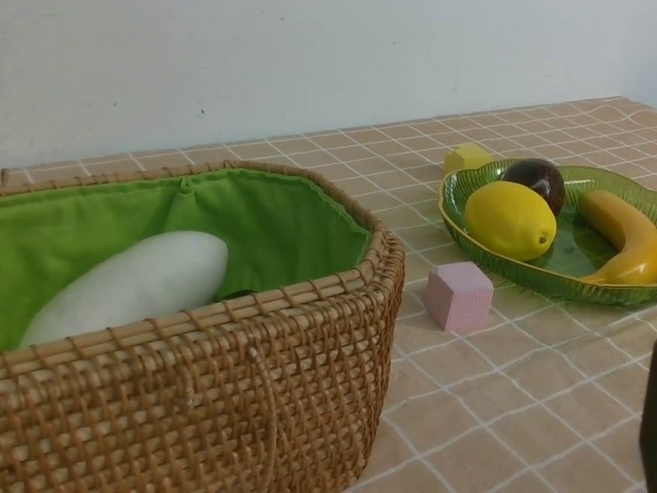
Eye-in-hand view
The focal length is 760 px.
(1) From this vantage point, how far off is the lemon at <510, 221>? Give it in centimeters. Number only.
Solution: 62.0
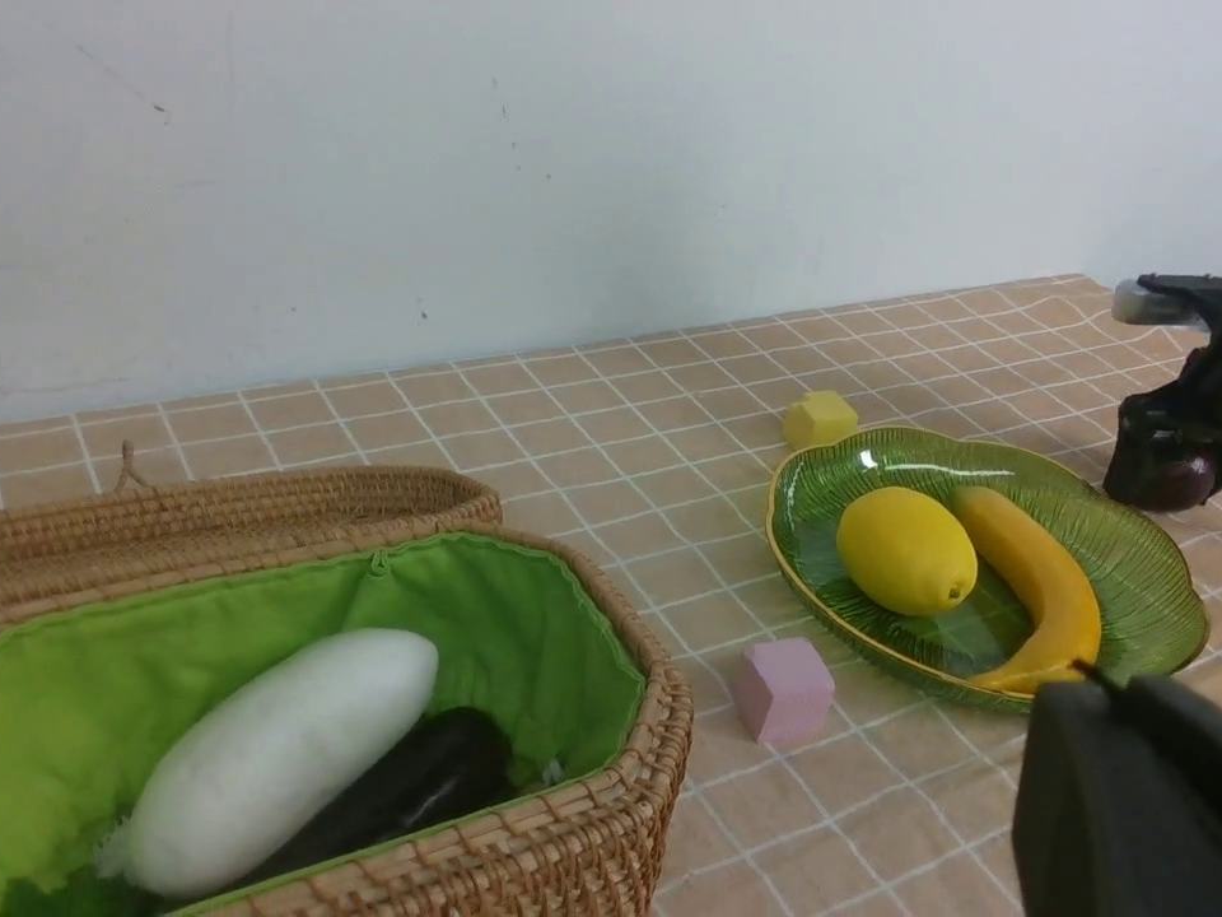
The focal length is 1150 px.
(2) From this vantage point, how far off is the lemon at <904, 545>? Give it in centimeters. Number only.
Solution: 62.4
